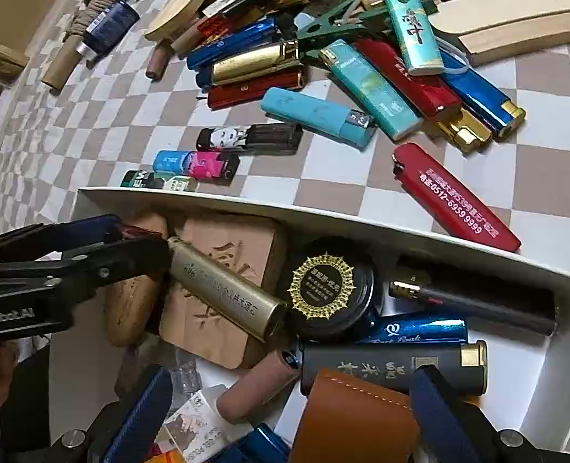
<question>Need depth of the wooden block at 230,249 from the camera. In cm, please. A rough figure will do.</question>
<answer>16</answer>
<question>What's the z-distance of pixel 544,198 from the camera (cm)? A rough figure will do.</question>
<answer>13</answer>
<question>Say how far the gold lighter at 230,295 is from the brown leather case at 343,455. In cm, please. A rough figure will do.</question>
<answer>8</answer>
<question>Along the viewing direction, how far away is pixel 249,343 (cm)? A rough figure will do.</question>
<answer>15</answer>
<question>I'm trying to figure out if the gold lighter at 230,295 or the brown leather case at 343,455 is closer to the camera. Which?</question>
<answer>brown leather case</answer>
